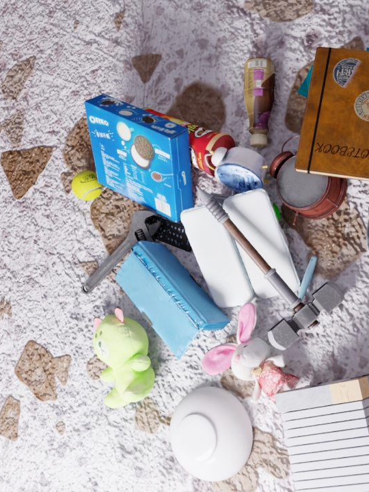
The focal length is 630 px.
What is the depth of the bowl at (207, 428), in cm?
118.3
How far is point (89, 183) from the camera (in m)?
1.35
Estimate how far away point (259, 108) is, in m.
1.17
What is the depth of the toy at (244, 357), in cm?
113.6
